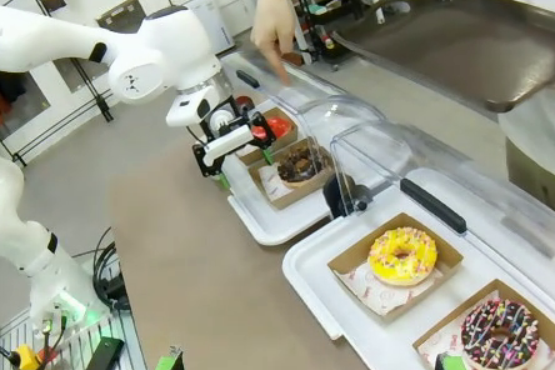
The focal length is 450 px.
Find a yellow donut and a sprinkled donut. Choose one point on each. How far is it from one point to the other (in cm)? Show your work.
Yellow donut: pixel (403, 255), depth ≈ 60.9 cm
Sprinkled donut: pixel (500, 330), depth ≈ 47.3 cm
Difference in the image plane ≈ 11.9 cm
Depth difference = 60.9 − 47.3 = 13.6 cm
Total distance = √(difference in the image plane² + depth difference²) = √(11.9² + 13.6²) = 18.1 cm
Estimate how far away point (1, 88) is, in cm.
342.5
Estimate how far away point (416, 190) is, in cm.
43.6
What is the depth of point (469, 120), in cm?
219.4
